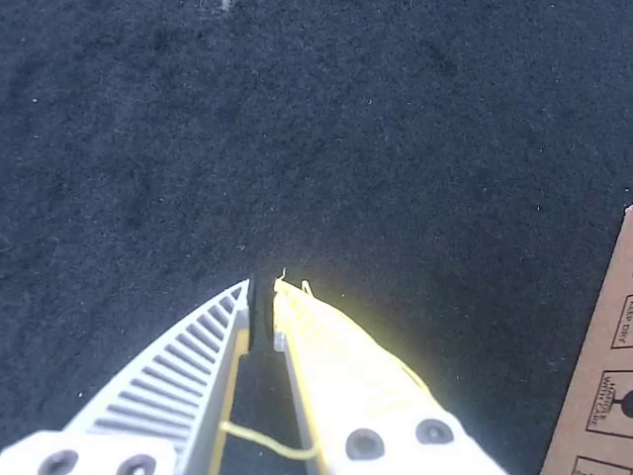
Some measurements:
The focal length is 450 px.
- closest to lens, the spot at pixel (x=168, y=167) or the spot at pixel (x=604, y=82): The spot at pixel (x=168, y=167).
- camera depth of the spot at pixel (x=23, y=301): 15cm.
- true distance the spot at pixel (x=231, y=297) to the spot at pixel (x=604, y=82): 22cm.
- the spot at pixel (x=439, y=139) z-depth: 20cm.
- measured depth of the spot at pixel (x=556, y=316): 18cm.
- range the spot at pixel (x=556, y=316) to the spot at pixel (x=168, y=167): 16cm.
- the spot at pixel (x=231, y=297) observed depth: 13cm.
